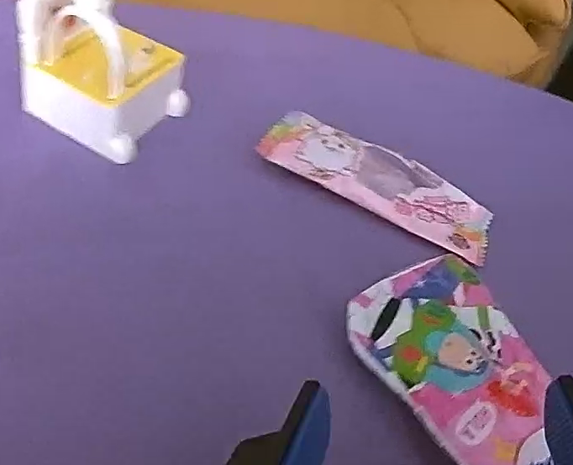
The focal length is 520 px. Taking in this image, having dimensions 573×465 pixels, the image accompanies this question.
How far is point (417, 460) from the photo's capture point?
161 millimetres

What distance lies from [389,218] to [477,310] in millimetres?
60

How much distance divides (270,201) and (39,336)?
113mm

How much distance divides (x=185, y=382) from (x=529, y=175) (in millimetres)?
237

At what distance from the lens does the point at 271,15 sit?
453 mm

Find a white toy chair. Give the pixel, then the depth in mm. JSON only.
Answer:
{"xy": [100, 70], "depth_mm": 215}

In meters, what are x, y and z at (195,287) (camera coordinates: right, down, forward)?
(-0.035, 0.020, 0.191)

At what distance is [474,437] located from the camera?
14.7 centimetres

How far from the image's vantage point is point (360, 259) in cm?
21.7

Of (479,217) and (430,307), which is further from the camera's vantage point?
(479,217)

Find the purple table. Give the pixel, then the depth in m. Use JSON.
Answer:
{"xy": [20, 321], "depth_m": 0.166}

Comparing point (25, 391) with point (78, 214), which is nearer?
point (25, 391)

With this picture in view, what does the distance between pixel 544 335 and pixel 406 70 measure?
0.205 metres

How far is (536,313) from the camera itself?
8.56 inches

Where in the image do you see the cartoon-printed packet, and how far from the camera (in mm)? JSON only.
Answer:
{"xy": [465, 397], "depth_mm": 159}

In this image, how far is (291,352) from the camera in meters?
0.181

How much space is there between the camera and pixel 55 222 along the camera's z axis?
0.196 meters

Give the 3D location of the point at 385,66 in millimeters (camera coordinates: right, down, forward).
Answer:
(62, -112, 332)

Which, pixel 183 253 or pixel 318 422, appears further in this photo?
pixel 183 253

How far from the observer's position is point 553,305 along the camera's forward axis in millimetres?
223

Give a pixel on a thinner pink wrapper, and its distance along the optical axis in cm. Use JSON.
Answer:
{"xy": [377, 183], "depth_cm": 22.8}
